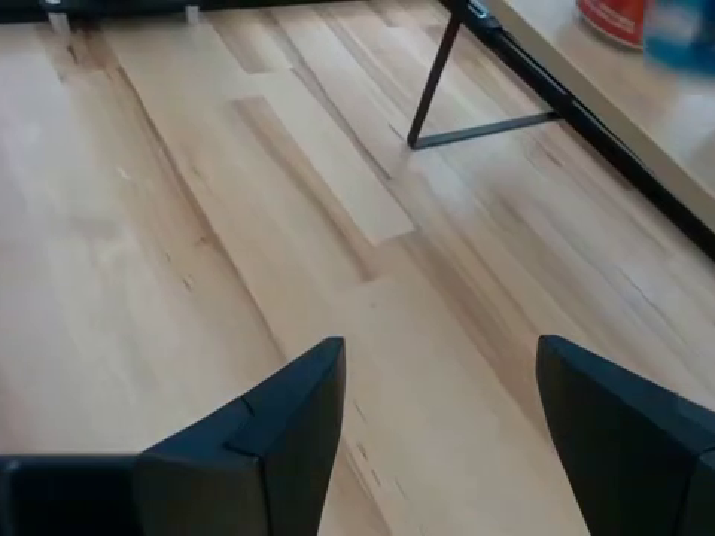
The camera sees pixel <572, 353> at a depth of 90 millimetres.
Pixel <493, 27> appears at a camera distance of 548 millimetres.
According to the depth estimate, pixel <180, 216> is 334 millimetres from the camera.
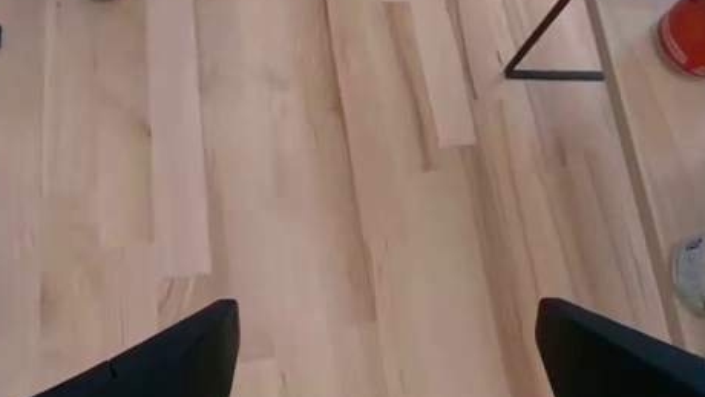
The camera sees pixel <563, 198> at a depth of 511 millimetres.
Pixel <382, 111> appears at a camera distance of 510 millimetres.
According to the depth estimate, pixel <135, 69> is 479 millimetres from the camera.
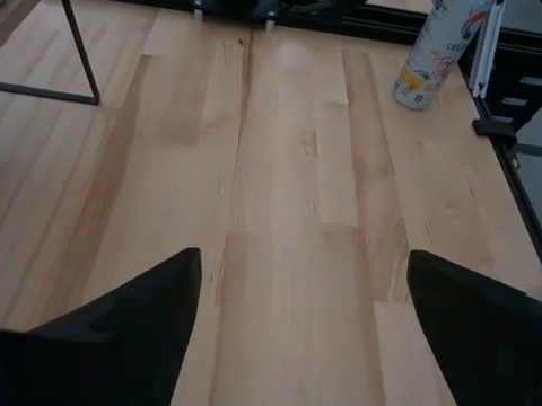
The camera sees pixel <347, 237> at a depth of 367 millimetres.
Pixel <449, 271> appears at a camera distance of 87 millimetres.
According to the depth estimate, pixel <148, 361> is 71 millimetres from the camera.
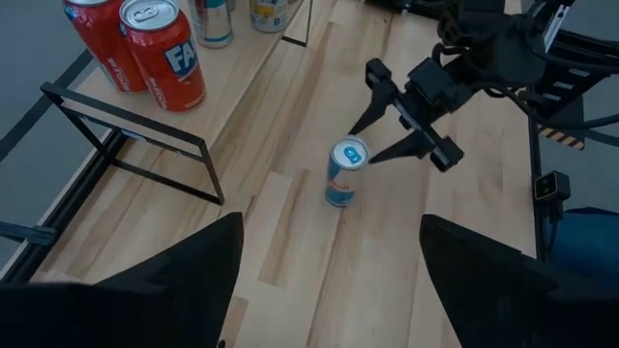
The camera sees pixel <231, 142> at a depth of 553 millimetres.
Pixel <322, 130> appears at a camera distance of 588 millimetres.
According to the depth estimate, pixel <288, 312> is 440 millimetres from the camera.
